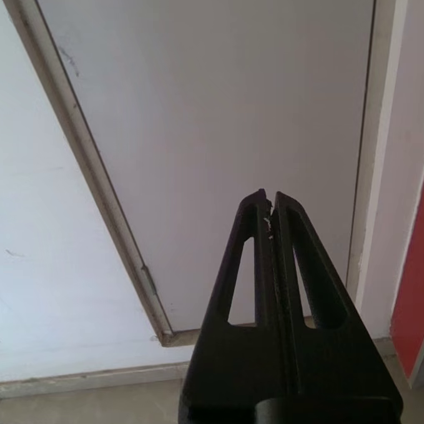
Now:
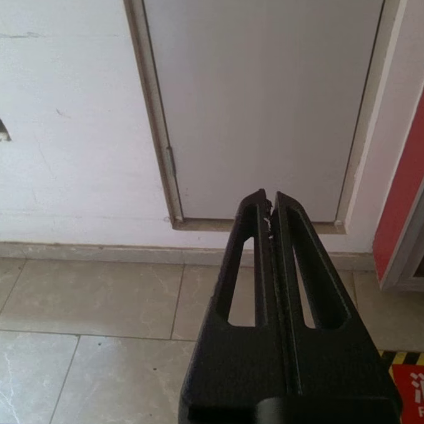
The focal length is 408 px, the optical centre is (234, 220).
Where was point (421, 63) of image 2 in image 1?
[420, 147]
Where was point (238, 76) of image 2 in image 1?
[212, 186]
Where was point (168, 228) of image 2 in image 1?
[157, 346]
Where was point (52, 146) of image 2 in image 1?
[8, 286]
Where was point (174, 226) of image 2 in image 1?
[164, 344]
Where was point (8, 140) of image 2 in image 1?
out of view
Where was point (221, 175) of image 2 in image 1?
[208, 285]
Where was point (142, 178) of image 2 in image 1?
[118, 302]
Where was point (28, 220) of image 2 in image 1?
out of view
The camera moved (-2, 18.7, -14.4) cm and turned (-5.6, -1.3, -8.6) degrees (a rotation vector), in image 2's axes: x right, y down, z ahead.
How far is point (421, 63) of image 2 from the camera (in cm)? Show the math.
Match in image 1: (420, 147)
Lens distortion: small
With the camera's turn undone = (420, 147) rotated by (5.6, 1.3, 8.6) degrees = (447, 135)
Parallax in y = 135 - 63 = 72 px
Pixels from centre = 135 - 220 = -85 px
Depth = (focal length * move down - pixels from centre * move ahead) / parallax = (408 * 18.7 - (-85) * (-14.4)) / 72 = (7629.6 - 1224) / 72 = 6405.6 / 72 = 89.0 cm
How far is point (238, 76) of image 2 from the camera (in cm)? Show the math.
Match in image 1: (212, 186)
Lens distortion: small
With the camera's turn undone = (212, 186) rotated by (5.6, 1.3, 8.6) degrees = (229, 143)
Parallax in y = 143 - 76 = 67 px
Pixels from centre = 143 - 220 = -77 px
Depth = (focal length * move down - pixels from centre * move ahead) / parallax = (408 * 18.7 - (-77) * (-14.4)) / 67 = (7629.6 - 1108.8) / 67 = 6520.8 / 67 = 97.3 cm
